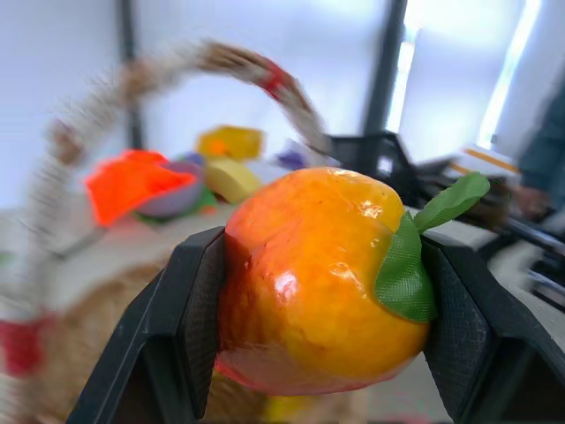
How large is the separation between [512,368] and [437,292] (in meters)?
0.022

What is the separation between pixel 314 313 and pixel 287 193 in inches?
1.31

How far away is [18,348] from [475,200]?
18.5cm

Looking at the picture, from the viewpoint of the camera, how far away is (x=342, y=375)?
0.246 feet

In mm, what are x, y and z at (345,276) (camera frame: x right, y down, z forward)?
(13, 14, 74)

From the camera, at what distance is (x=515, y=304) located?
0.065m

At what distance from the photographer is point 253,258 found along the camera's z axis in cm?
8.6

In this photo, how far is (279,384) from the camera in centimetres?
8.4

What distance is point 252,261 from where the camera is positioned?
86 mm

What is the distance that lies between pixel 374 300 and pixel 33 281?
136mm

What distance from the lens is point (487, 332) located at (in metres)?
0.062

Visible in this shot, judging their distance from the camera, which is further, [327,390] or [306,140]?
[306,140]

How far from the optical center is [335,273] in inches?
2.91

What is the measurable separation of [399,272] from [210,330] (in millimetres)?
45

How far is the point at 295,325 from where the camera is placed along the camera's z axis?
0.074 metres

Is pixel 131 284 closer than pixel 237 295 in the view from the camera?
No

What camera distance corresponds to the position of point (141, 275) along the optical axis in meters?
0.282

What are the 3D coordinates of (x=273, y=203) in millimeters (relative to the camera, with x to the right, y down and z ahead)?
(-2, -2, 93)

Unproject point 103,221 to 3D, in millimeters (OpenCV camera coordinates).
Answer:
(-261, 14, 513)

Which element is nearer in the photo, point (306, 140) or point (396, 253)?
point (396, 253)

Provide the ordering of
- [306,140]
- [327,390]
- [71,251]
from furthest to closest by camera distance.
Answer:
[71,251] > [306,140] > [327,390]

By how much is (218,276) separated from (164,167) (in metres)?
0.560

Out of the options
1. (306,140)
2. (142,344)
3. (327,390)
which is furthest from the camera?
(306,140)
